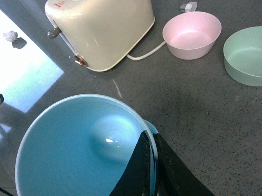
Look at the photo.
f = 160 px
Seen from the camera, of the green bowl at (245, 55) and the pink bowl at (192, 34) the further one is the pink bowl.
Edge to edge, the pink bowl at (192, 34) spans 11.4 centimetres.
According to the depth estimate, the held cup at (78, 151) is 14.3 centimetres from the camera.
